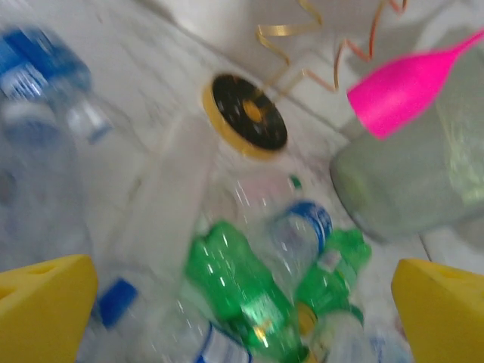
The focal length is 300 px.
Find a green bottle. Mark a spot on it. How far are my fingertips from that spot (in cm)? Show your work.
Where the fingertips would meet: pixel (243, 272), depth ≈ 9.5 cm
Green bottle: pixel (236, 283), depth ≈ 24.4 cm
Ahead = object depth - fingertip depth = 24.4 - 9.5 = 14.9 cm
Right of the fingertips ≈ -0.5 cm
Down from the fingertips ≈ 5.5 cm
Straight-line distance = √(ahead² + right² + down²) = √(14.9² + (-0.5)² + 5.5²) = 15.9 cm
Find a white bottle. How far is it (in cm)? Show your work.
Position in the image: (244, 198)
Edge pixels: (240, 173), (261, 218)
Apparent size = √((261 - 240)² + (218 - 173)²) = 50 px
Actual size ≈ 5.2 cm
Distance from the camera = focal length × actual size / apparent size = 300 × 5.2 / 50 = 31.2 cm
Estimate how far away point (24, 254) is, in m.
0.20
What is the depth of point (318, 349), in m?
0.29
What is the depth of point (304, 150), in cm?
55.0
